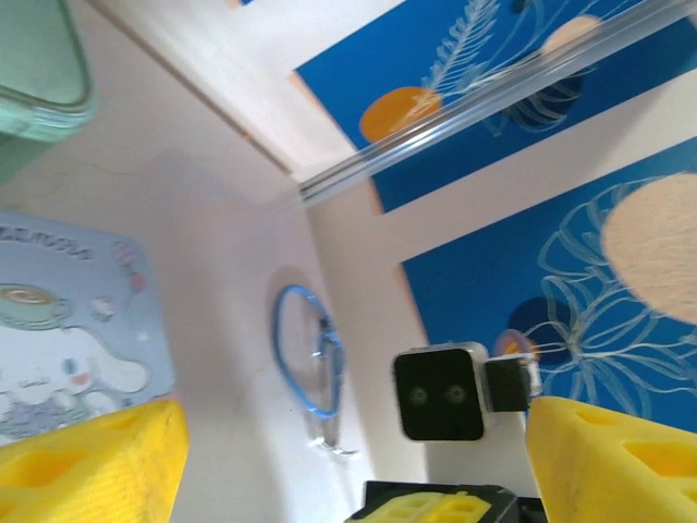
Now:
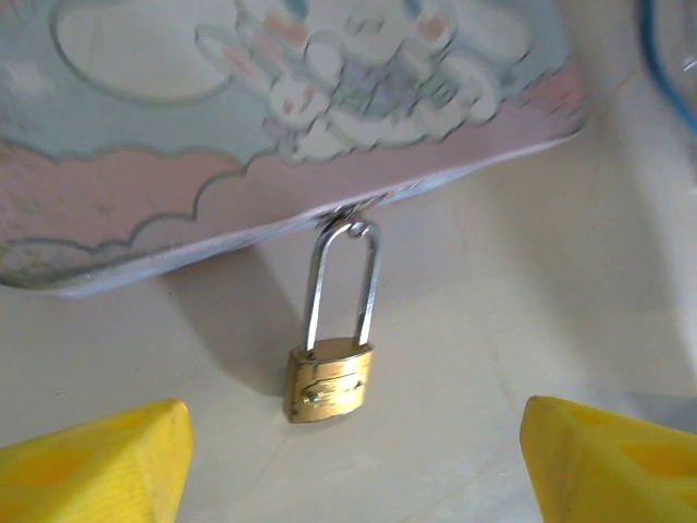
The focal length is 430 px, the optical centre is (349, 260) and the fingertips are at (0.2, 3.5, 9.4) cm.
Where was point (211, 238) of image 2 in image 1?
out of view
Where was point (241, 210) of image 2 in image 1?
out of view
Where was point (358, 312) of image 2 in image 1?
out of view
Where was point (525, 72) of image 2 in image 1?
[141, 397]
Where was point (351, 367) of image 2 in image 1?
out of view
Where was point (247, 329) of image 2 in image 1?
out of view
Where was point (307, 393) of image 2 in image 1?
out of view
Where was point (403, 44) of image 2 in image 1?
[58, 391]
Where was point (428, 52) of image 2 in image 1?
[75, 393]
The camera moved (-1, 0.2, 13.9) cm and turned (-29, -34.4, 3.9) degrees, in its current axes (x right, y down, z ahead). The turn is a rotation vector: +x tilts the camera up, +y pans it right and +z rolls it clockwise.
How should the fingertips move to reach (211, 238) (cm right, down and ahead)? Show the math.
Same point in image 1: out of view, so can't triangulate
Depth ≈ 7.8 cm
Right of the camera = (x - centre x) · depth / focal length = (211 - 349) · 7.8 / 430 = -2.5 cm
Down from the camera = (y - centre y) · depth / focal length = (238 - 260) · 7.8 / 430 = -0.4 cm
From the fingertips = (right, down, depth) - fingertips = (-2.5, -0.4, 7.8) - (0.2, 3.5, 9.4) = (-2.7, -3.9, -1.6) cm
Between the fingers? no
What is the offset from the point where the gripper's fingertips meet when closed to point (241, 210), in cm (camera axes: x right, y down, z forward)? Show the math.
Same point in image 1: out of view, so can't triangulate
Depth ≈ 8.1 cm
Right of the camera = (x - centre x) · depth / focal length = (241 - 349) · 8.1 / 430 = -2.0 cm
Down from the camera = (y - centre y) · depth / focal length = (210 - 260) · 8.1 / 430 = -0.9 cm
From the fingertips = (right, down, depth) - fingertips = (-2.0, -0.9, 8.1) - (0.2, 3.5, 9.4) = (-2.2, -4.4, -1.3) cm
Between the fingers? no
